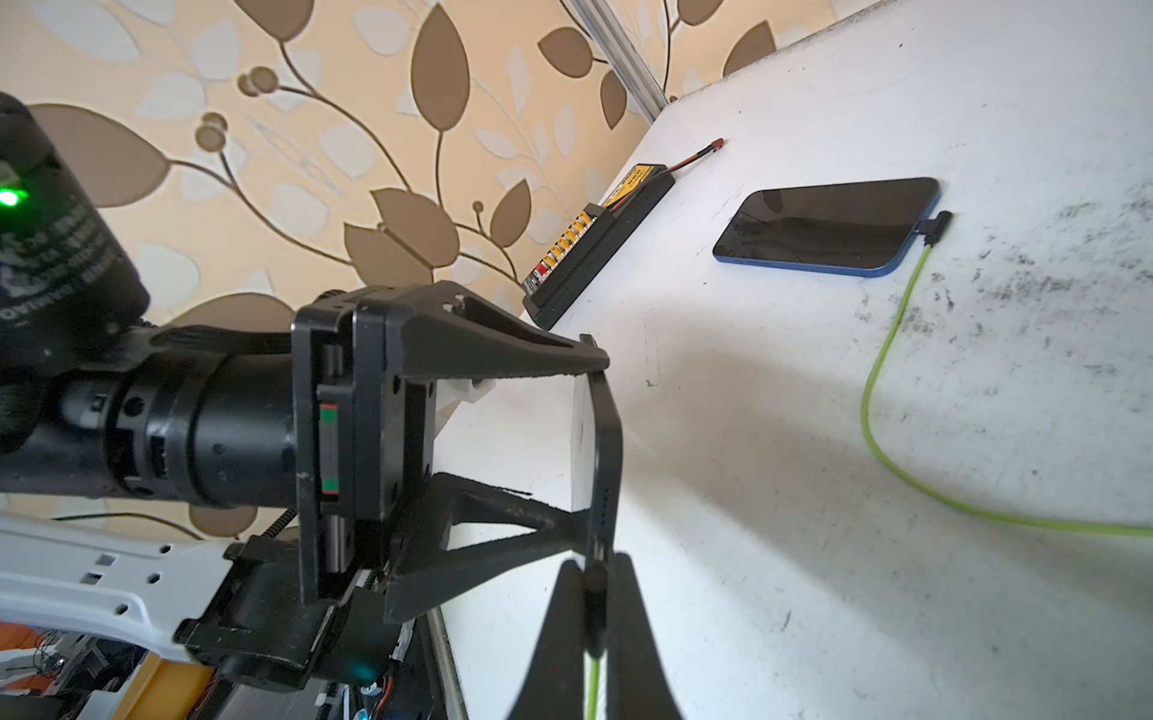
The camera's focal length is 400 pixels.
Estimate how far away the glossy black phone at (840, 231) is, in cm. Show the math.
Actual span ≈ 14.8 cm
Endpoints: (717, 241), (917, 225)
Apparent span = √((917 - 717)² + (241 - 225)²) = 201 px
Depth = focal length · actual span / apparent span = 400 · 14.8 / 201 = 29.5 cm
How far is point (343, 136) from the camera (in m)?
0.54
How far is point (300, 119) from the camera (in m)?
0.52
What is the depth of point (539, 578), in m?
0.30
